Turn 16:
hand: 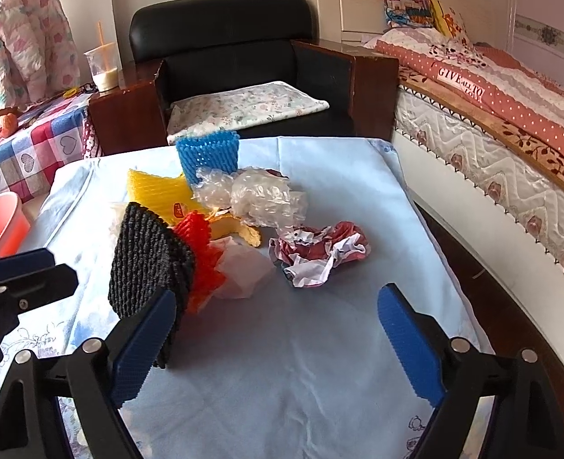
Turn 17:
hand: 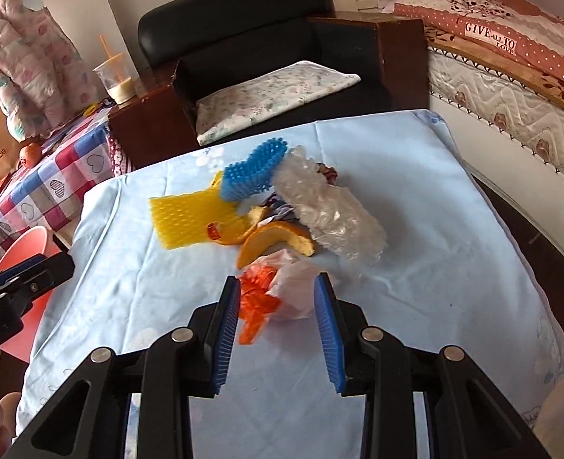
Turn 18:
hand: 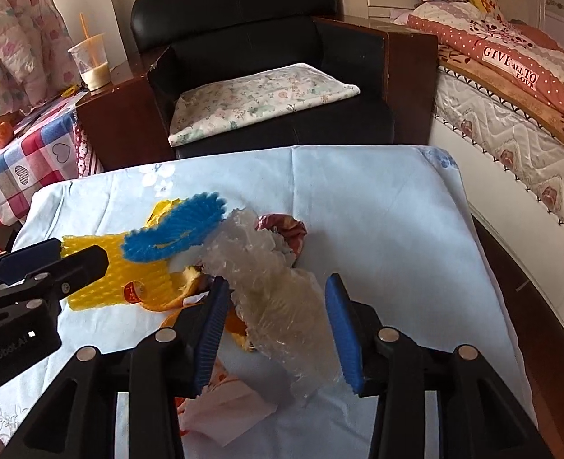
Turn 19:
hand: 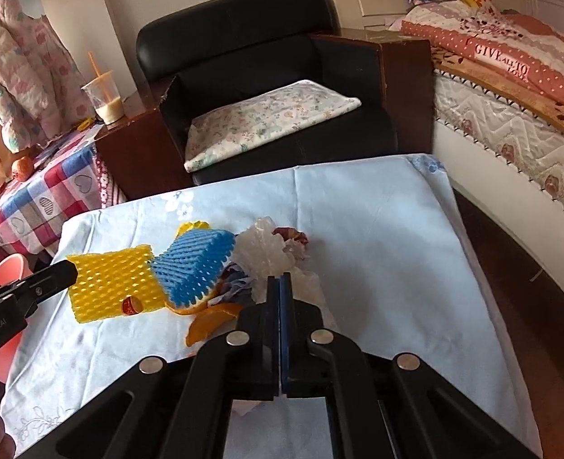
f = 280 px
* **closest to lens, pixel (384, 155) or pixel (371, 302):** Pixel (371, 302)
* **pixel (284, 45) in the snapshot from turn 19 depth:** 0.90 metres
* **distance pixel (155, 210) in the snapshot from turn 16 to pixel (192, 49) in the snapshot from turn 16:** 1.00 metres
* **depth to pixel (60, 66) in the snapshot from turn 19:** 0.69 metres
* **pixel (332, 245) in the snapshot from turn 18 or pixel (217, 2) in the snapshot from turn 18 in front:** Pixel (332, 245) in the snapshot from turn 18
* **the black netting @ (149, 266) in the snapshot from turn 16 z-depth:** 0.17 metres
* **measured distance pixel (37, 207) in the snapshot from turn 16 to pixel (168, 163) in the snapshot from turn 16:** 0.65 metres
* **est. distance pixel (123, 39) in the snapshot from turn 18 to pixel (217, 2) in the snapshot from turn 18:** 0.43 metres
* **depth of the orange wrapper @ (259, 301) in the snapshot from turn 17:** 0.17 metres
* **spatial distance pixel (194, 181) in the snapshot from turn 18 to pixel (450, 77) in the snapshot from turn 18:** 0.75 metres
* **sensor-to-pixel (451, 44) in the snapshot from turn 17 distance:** 0.57 metres
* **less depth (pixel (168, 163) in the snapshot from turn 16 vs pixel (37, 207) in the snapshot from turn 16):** Pixel (168, 163) in the snapshot from turn 16
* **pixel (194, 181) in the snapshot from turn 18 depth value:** 0.27 metres
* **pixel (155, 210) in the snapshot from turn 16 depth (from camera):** 0.24 metres
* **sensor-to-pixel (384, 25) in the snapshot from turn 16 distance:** 1.12 metres
